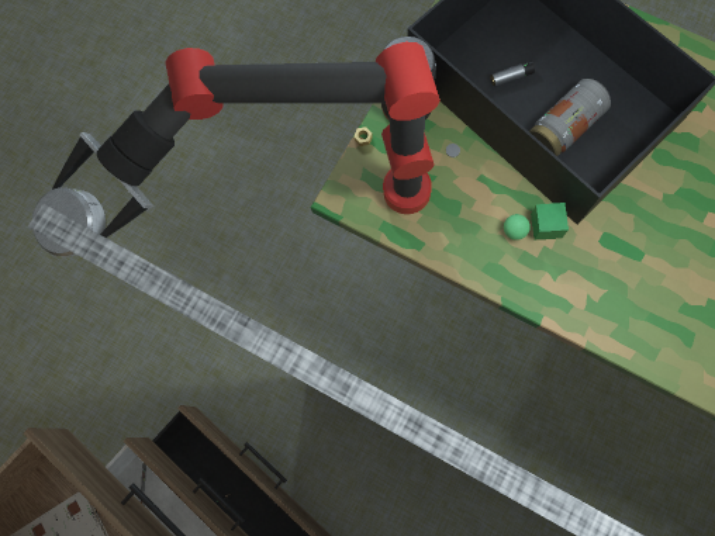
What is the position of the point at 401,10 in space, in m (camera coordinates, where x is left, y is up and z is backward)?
(-0.150, 0.838, -2.103)

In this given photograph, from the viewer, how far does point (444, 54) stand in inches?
42.84

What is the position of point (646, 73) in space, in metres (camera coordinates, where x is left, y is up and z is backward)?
(-0.467, 0.312, -1.021)

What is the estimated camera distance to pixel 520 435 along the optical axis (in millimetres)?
1745

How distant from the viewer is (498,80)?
104.9cm

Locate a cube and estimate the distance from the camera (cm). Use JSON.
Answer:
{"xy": [549, 221], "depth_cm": 96.0}

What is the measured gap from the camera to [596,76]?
105.8 cm

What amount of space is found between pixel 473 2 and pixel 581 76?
0.714 feet

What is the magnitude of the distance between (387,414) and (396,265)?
4.814ft

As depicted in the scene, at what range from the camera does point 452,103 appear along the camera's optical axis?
1.038 meters

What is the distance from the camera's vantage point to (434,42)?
1.070m

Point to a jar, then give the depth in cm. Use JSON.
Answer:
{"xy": [572, 116], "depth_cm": 97.5}

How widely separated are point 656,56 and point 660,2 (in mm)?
1303

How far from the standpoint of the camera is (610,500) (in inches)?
66.44

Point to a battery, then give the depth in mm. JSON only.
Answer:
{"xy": [513, 73], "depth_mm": 1048}

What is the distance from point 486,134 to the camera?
40.25 inches
